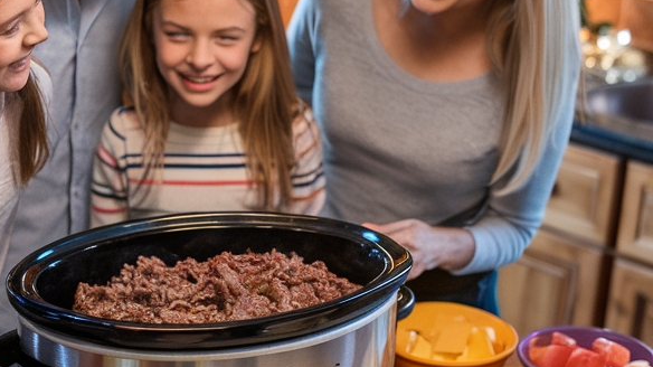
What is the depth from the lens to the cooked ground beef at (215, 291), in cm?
162.2
